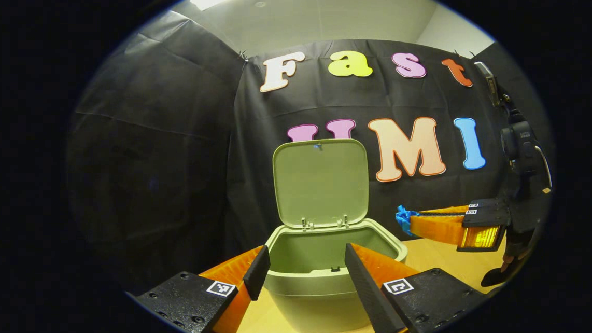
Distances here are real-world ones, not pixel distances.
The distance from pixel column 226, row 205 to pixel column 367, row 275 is 31.8 in.
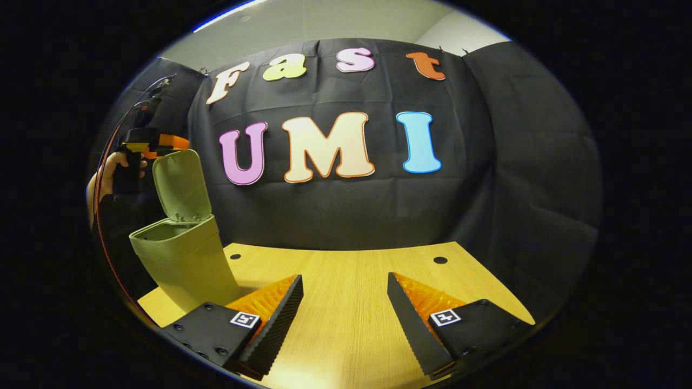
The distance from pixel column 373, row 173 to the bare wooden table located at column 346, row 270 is 17.4 in.
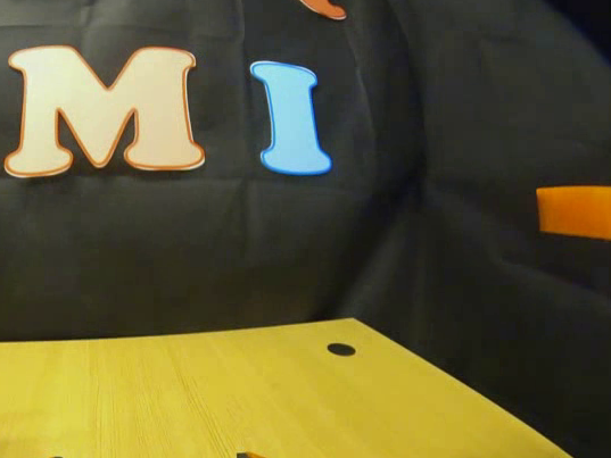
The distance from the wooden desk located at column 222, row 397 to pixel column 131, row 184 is 16.2 in.
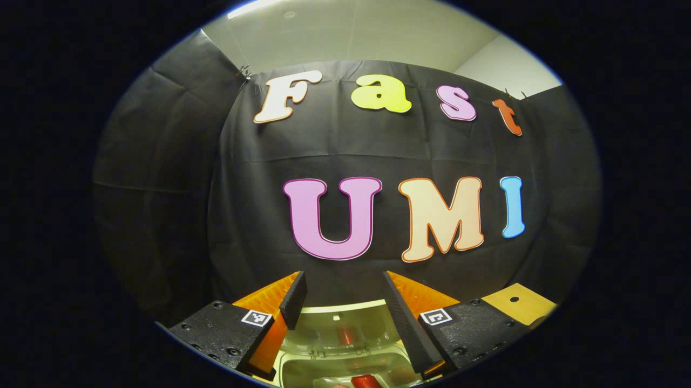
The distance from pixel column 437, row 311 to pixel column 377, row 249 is 18.4 in.
